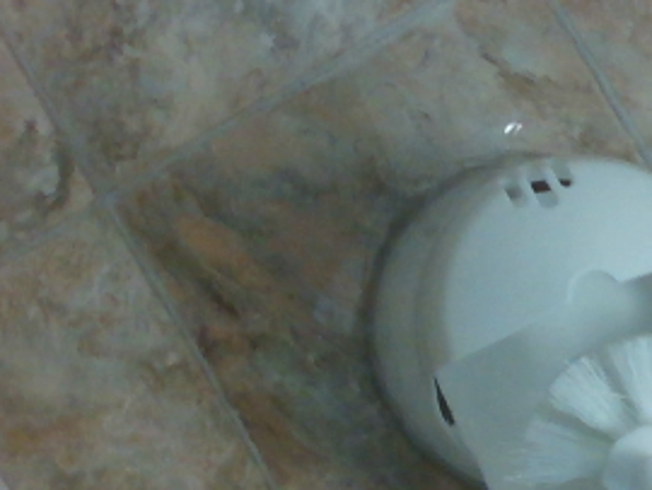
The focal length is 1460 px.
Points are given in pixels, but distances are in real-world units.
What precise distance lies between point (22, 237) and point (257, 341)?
0.328 ft

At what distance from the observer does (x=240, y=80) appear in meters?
0.585

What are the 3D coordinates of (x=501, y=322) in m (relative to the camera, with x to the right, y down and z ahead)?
(0.049, 0.022, 0.405)

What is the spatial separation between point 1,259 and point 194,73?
0.342 feet

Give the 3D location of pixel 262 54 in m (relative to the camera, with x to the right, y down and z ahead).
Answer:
(-0.025, -0.076, 0.585)

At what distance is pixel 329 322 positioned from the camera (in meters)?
0.574

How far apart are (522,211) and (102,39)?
0.239 m

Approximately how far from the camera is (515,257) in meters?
0.407

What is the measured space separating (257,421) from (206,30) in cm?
15.6

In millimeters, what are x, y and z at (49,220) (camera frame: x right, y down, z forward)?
(-107, -10, 586)

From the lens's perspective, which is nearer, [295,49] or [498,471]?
[498,471]

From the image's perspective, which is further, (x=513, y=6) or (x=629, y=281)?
(x=513, y=6)

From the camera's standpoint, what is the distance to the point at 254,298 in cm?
57.7

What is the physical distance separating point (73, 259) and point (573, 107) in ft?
0.673

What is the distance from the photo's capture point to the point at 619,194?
410 mm

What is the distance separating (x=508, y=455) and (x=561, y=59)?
192 millimetres

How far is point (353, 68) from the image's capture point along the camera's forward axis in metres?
0.582

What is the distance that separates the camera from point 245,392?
0.573 metres

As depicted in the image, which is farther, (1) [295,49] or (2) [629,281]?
(1) [295,49]

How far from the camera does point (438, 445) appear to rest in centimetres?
55.1

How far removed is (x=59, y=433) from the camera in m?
0.578
